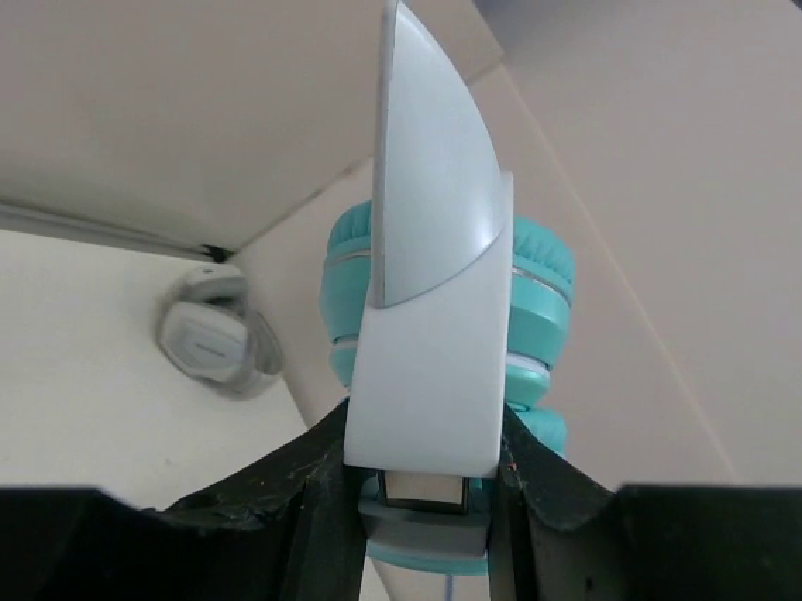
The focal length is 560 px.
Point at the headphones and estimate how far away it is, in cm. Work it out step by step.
Location: (220, 342)
Edge pixels: (185, 278), (244, 393)
Size in the image = sqrt((244 - 185)^2 + (393 - 278)^2) = 129 px
Actual size: about 17.2 cm
Depth = focal length * actual size / size in the image = 560 * 17.2 / 129 = 74.7 cm
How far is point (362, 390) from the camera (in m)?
0.105
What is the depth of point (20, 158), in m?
0.581
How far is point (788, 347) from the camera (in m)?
0.684
